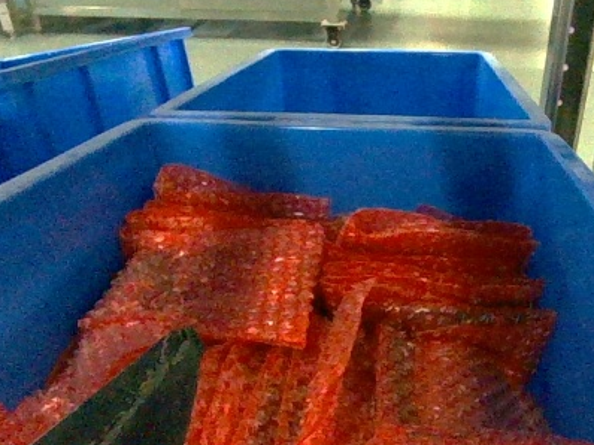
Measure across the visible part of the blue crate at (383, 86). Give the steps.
Physical size ≈ 35.3 cm
Edge pixels: (209, 81), (523, 91)
Apparent size = √((523 − 209)² + (91 − 81)²) = 314 px
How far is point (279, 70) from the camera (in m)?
0.925
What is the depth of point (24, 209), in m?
0.340
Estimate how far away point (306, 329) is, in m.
0.344
